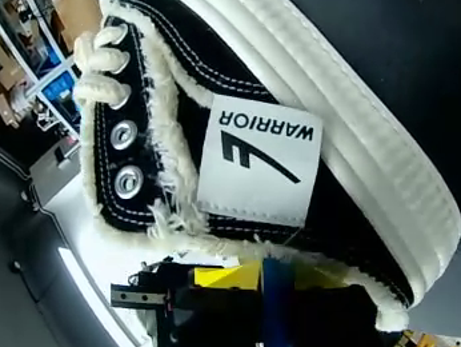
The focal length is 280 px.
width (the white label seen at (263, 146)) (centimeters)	3.5
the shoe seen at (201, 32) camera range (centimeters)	9.9
